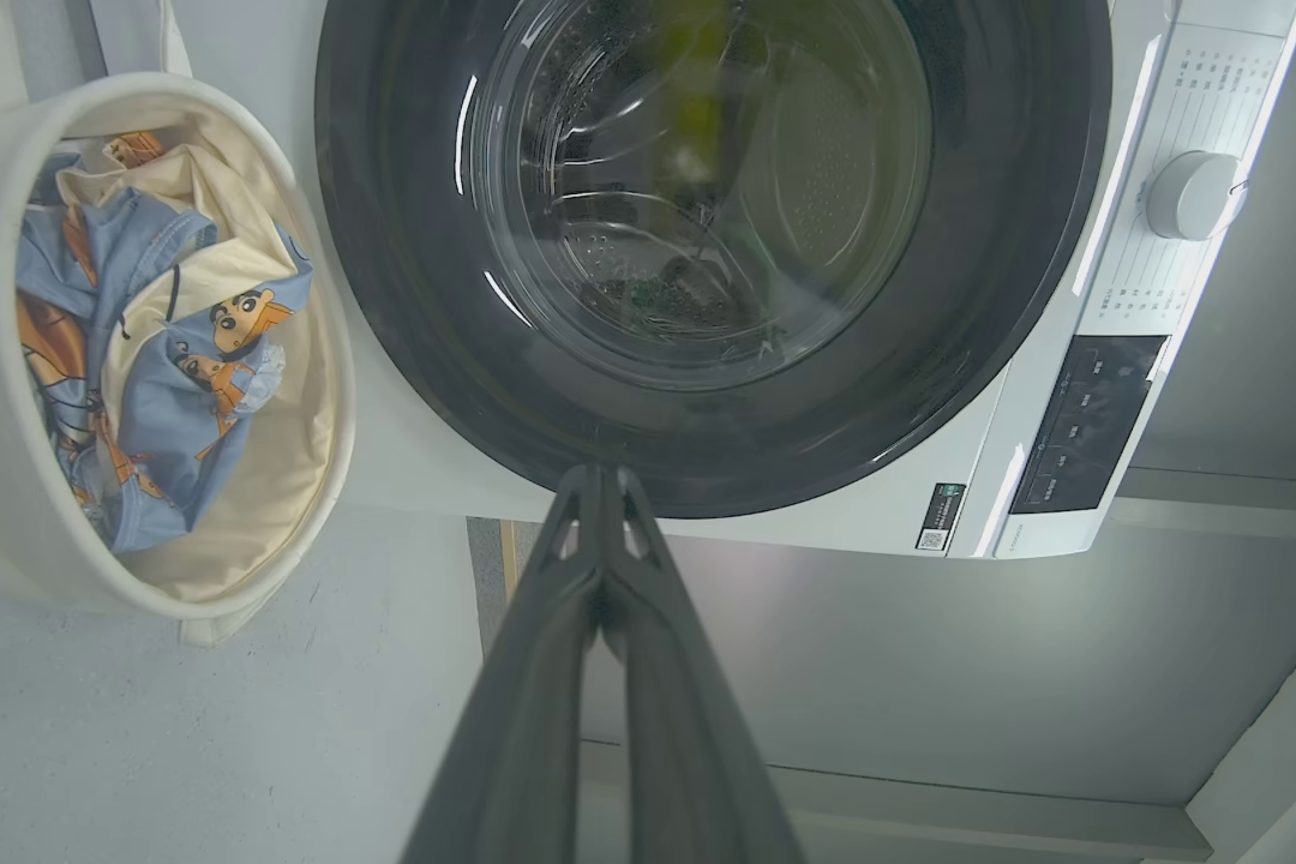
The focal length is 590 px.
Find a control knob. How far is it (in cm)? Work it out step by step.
Position in the image: (1186, 193)
Opposite edges: (1190, 239), (1203, 151)
Size in the image = sqrt((1203 - 1190)**2 + (239 - 151)**2) = 89 px
Actual size ~ 5.5 cm
Depth = focal length * actual size / size in the image = 590 * 5.5 / 89 = 36.5 cm
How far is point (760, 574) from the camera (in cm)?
154.5
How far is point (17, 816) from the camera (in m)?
0.411
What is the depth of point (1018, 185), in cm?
35.0
